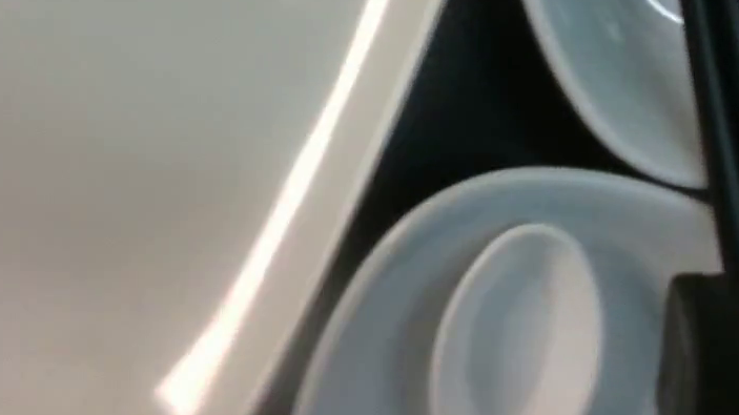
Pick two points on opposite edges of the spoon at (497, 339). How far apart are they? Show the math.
True size ≈ 4.2 cm
Endpoints: (436, 339), (602, 339)
Apparent size = 602 - 436 = 166 px
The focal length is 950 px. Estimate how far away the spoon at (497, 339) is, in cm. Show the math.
Depth = focal length * true size / apparent size = 950 * 4.2 / 166 = 24.0 cm
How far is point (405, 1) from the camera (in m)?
0.240
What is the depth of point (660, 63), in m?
0.248
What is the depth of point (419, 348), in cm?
23.9
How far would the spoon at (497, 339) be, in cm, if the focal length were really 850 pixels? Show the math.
Depth = focal length * true size / apparent size = 850 * 4.2 / 166 = 21.5 cm
